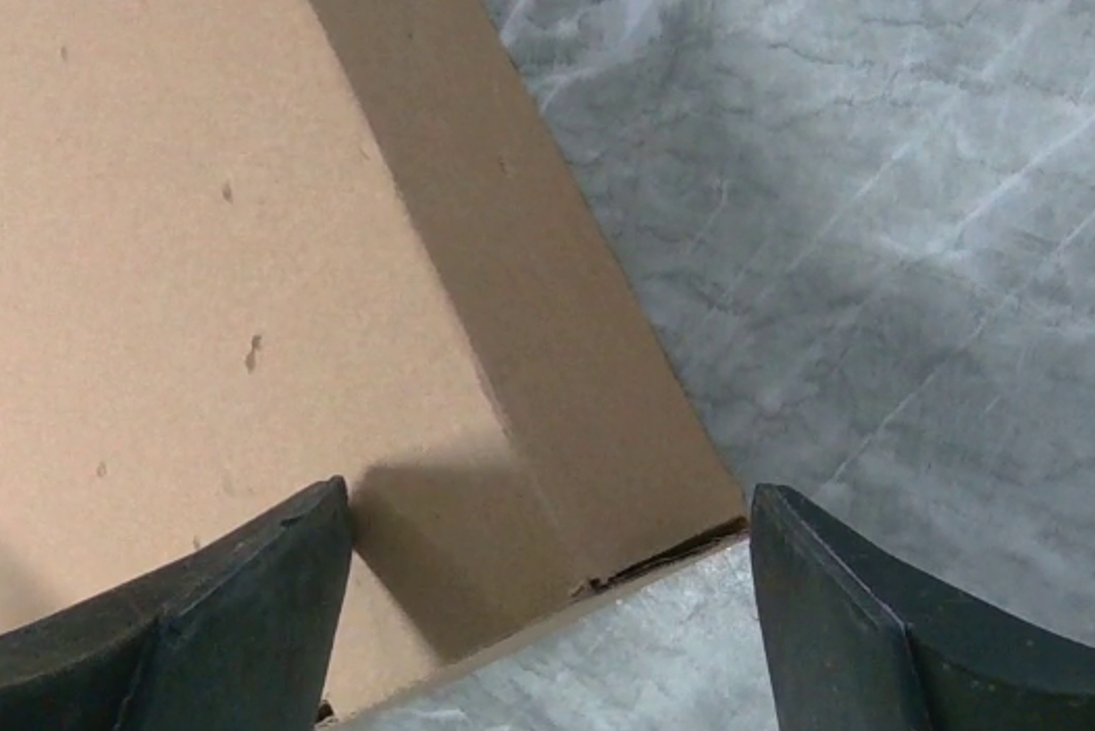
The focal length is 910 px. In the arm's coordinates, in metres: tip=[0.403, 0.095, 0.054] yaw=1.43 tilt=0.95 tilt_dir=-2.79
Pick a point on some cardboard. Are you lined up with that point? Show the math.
Cardboard: pixel (238, 273)
Spot straight below the gripper: (554, 502)
Offset right in the picture ~ -0.055 m
Offset up in the picture ~ 0.039 m
Picture right, in the arm's axes = (cos(yaw), sin(yaw)) = (cos(1.43), sin(1.43)) = (0.140, 0.990)
Picture up, in the arm's axes = (-sin(yaw), cos(yaw)) = (-0.990, 0.140)
Move = offset right * picture right + offset up * picture up = -0.055 * (0.140, 0.990) + 0.039 * (-0.990, 0.140) = (-0.046, -0.049) m
Target = tip + move = (0.403, 0.095) + (-0.046, -0.049) = (0.357, 0.046) m
Length of the move = sqrt((-0.046)**2 + (-0.049)**2) = 0.067 m
Lined up (within 0.02 m)? 0.067 >= 0.02, so no
